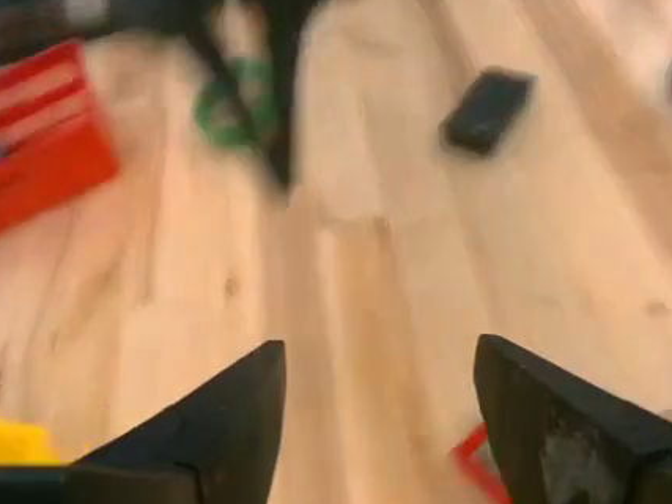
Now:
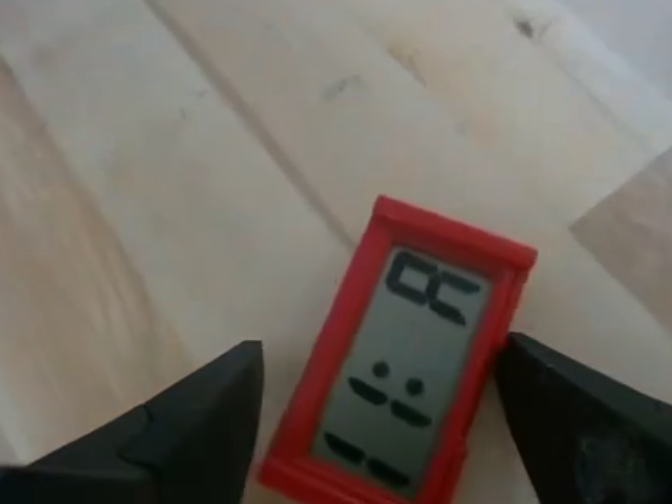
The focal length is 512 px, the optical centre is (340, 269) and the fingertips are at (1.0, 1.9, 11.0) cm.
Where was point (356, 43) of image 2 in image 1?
[563, 281]
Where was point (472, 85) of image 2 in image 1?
[614, 327]
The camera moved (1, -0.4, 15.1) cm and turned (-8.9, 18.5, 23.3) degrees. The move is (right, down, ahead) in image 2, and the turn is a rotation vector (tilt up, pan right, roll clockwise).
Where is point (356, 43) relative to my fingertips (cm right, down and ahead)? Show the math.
In image 1: (563, 281)
Lens distortion: small
Corrected for the turn = (563, 281) rotated by (8.9, -18.5, -23.3) degrees = (363, 153)
Disparity in y = 153 - 43 = 110 px
Pixels from centre = 153 - 269 = -116 px
Depth = (focal length × move down - pixels from centre × move ahead) / disparity = (512 × (-0.4) - (-116) × 15.1) / 110 = (-204.8 - (-1751.6)) / 110 = 1546.8 / 110 = 14.1 cm
Right of the camera = (x - centre x) × depth / focal length = (356 - 340) × 14.1 / 512 = 0.4 cm
Down from the camera = (y - centre y) × depth / focal length = (43 - 269) × 14.1 / 512 = -6.2 cm
Offset = (right, down, depth) - fingertips = (0.4, -6.2, 14.1) - (1.0, 1.9, 11.0) = (-0.6, -8.1, 3.1) cm
If I closed now, would that point be between the fingertips? no
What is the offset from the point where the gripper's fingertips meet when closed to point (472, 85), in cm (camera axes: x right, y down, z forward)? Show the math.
In image 1: (614, 327)
Lens distortion: small
Corrected for the turn = (614, 327) rotated by (8.9, -18.5, -23.3) degrees = (417, 176)
Disparity in y = 176 - 85 = 91 px
Pixels from centre = 176 - 269 = -93 px
Depth = (focal length × move down - pixels from centre × move ahead) / disparity = (512 × (-0.4) - (-93) × 15.1) / 91 = (-204.8 - (-1404.3)) / 91 = 1199.5 / 91 = 13.2 cm
Right of the camera = (x - centre x) × depth / focal length = (472 - 340) × 13.2 / 512 = 3.4 cm
Down from the camera = (y - centre y) × depth / focal length = (85 - 269) × 13.2 / 512 = -4.7 cm
Offset = (right, down, depth) - fingertips = (3.4, -4.7, 13.2) - (1.0, 1.9, 11.0) = (2.4, -6.6, 2.2) cm
If I closed now, would that point be between the fingertips? no
